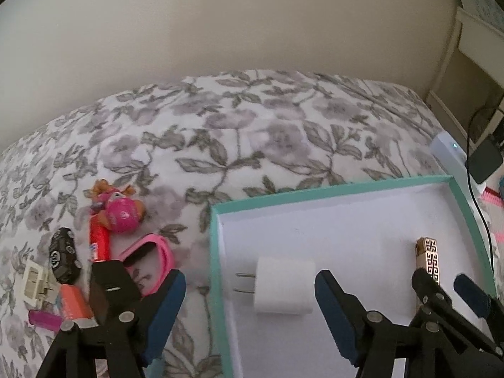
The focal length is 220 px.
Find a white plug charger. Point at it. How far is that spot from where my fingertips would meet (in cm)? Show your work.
Where the fingertips would meet: at (248, 273), depth ~ 13.1 cm
White plug charger: at (282, 284), depth ~ 14.2 cm
Ahead = object depth - fingertip depth = 14.2 - 13.1 = 1.1 cm
Right of the fingertips ~ 2.3 cm
Down from the fingertips ~ 1.1 cm
Distance = sqrt(ahead**2 + right**2 + down**2) = sqrt(1.1**2 + 2.3**2 + 1.1**2) = 2.8 cm
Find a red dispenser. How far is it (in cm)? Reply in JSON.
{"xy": [99, 242], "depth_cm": 17.4}
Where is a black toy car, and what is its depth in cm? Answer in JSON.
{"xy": [63, 257], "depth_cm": 16.2}
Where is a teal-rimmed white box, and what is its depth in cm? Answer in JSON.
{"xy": [214, 257], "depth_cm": 15.4}
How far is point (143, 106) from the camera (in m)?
0.301
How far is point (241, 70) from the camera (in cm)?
33.2
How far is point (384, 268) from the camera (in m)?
0.166
